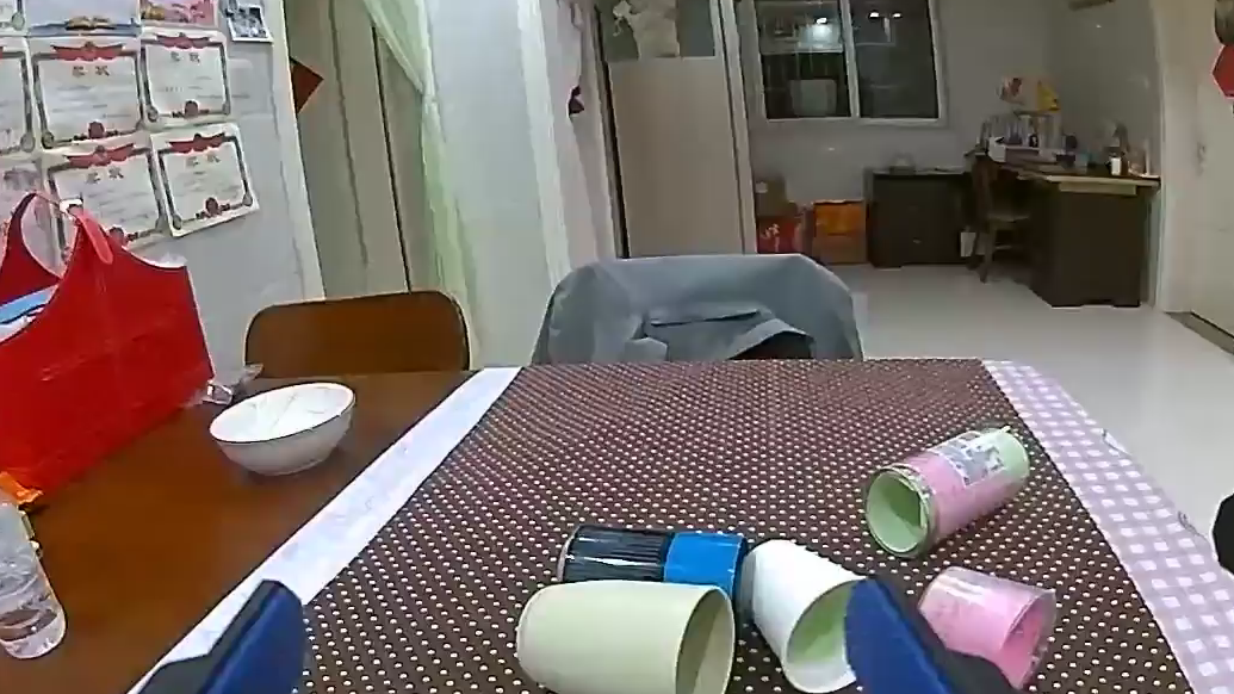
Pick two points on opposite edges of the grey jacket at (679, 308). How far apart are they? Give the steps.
True span: about 49.8 cm
Edge pixels: (545, 311), (854, 306)
Span in the image = sqrt((854 - 545)^2 + (311 - 306)^2) = 309 px
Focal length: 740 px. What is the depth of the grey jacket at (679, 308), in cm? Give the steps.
Depth = focal length * true span / span in the image = 740 * 49.8 / 309 = 119.3 cm
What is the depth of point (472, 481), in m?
0.682
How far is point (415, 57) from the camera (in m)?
2.237
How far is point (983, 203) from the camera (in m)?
4.025
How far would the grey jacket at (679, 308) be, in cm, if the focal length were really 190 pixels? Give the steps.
Depth = focal length * true span / span in the image = 190 * 49.8 / 309 = 30.6 cm
